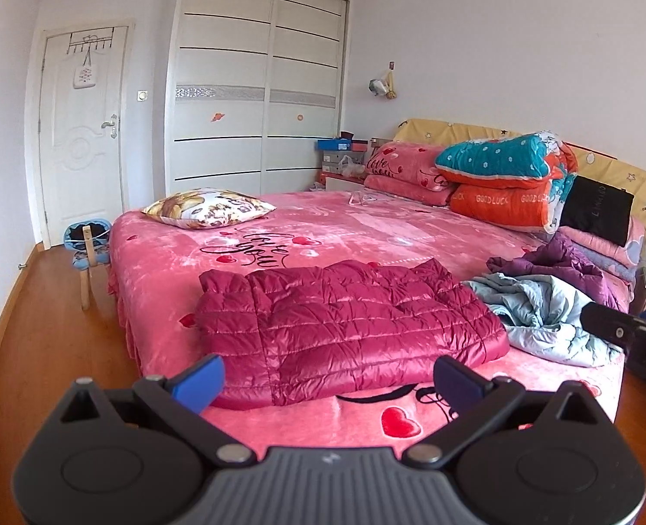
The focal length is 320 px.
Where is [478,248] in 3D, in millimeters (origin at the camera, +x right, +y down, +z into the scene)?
(576, -58, 1108)

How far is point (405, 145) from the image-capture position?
6.550ft

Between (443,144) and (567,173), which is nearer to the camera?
(567,173)

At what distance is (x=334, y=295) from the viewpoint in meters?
0.541

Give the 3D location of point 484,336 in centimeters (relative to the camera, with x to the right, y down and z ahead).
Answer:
(27.1, 12.1, 48.6)

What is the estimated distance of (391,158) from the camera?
1.978 m

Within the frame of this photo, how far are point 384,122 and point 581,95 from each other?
5.524 feet

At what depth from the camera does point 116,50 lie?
201.1 cm

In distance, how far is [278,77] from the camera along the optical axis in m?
2.553

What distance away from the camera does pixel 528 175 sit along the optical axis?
1.168 meters

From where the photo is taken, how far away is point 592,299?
1.571ft

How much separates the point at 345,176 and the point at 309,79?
104.3 cm

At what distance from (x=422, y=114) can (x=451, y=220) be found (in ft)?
4.226

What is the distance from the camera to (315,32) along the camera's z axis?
254.3 centimetres

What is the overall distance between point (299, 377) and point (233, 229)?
2.541 feet

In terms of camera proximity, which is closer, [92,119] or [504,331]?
[504,331]

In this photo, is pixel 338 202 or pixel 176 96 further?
pixel 176 96

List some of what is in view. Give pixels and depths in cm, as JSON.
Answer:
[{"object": "red jacket", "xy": [345, 326], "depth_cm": 45.8}]
